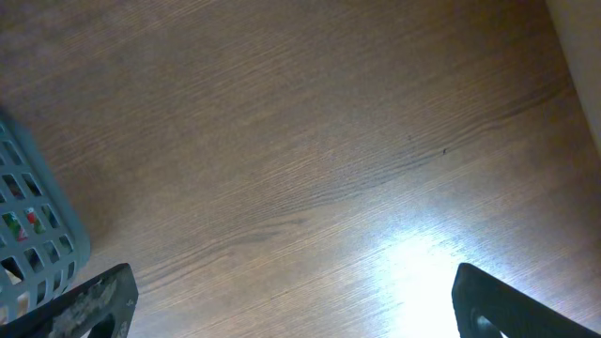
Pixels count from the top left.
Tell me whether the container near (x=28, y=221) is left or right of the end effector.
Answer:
left
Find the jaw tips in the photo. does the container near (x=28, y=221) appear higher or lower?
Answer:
higher
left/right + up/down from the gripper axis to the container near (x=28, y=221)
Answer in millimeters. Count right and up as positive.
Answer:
-249, -89
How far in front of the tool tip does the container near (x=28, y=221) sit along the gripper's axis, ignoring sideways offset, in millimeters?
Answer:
159
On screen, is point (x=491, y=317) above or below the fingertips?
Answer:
below
